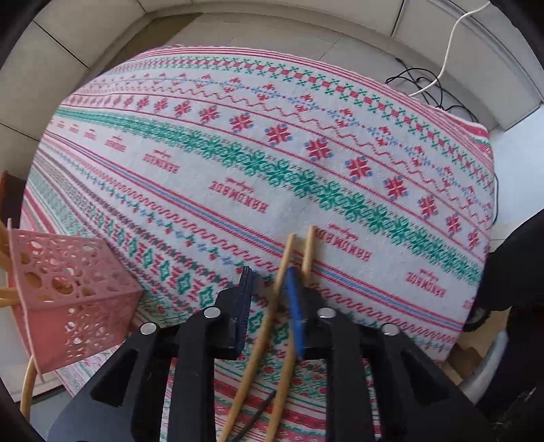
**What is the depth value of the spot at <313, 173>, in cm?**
11.8 cm

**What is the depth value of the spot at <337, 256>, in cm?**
11.3 cm

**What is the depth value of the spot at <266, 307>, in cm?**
11.4 cm

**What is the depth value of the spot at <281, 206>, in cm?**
11.9 cm

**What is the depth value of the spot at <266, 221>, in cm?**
11.9 cm

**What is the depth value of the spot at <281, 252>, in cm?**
11.6 cm

